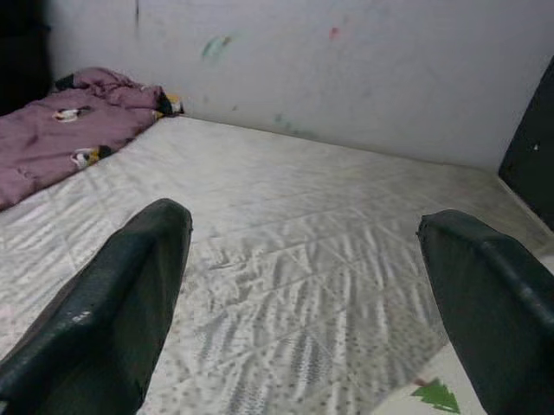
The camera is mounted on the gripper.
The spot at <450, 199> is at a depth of 1082 millimetres.
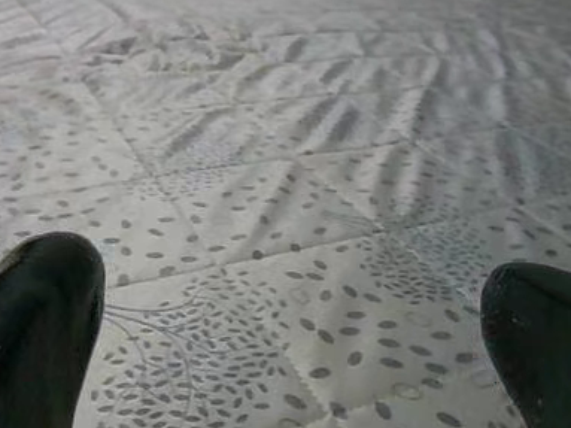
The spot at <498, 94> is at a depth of 573 millimetres.
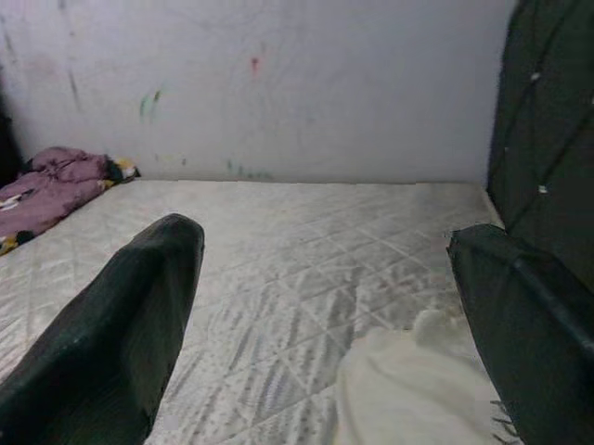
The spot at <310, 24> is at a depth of 1067 millimetres.
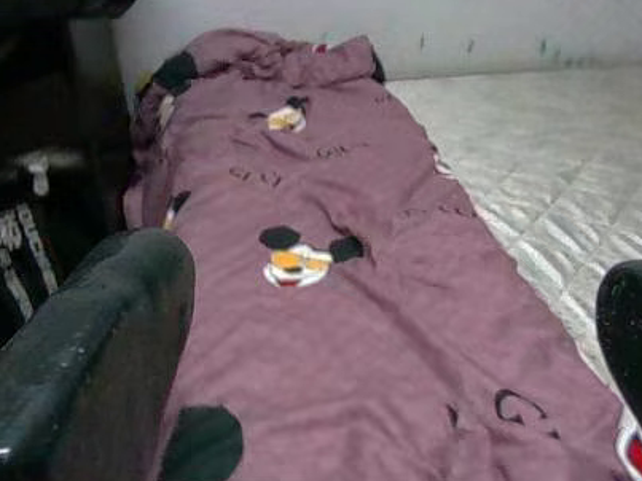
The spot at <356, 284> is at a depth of 740 millimetres.
